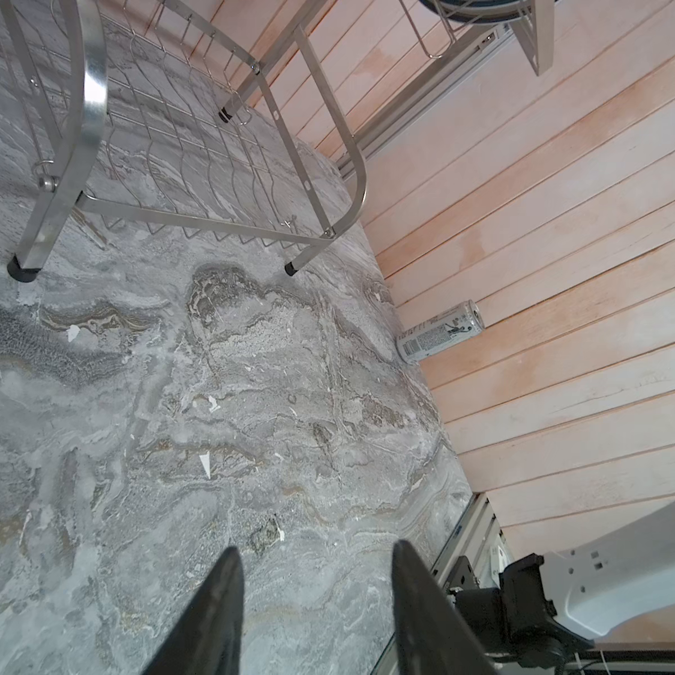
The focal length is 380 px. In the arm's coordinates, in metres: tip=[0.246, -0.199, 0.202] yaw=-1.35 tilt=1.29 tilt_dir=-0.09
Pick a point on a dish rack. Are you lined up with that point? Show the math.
Dish rack: at (96, 105)
Going straight down, the gripper lands at: (44, 629)
Gap right in the image: about -0.095 m, ignoring height (the point only appears right of the landing spot because of the viewpoint)
Gap up in the image: about 0.181 m
Image right, in the arm's axes = (cos(yaw), sin(yaw)) = (cos(-1.35), sin(-1.35)) = (0.219, -0.976)
Image up, in the arm's axes = (-sin(yaw), cos(yaw)) = (0.976, 0.219)
Move = gap right * image right + gap up * image up = -0.095 * (0.219, -0.976) + 0.181 * (0.976, 0.219) = (0.156, 0.132) m
New position = tip + move = (0.246, -0.199) + (0.156, 0.132) = (0.402, -0.067) m
Distance to move = sqrt(0.156^2 + 0.132^2) = 0.204 m
Lined up (within 0.02 m)? 0.204 >= 0.02, so no
